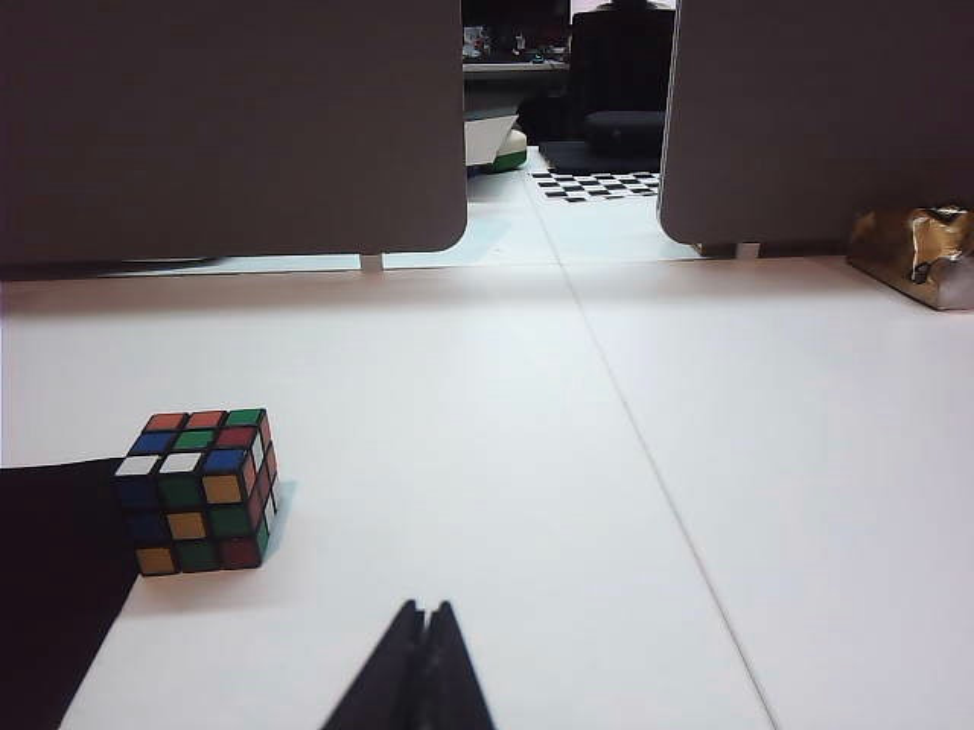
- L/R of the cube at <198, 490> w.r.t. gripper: Left
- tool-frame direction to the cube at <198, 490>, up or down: Down
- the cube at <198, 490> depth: 31.4 cm
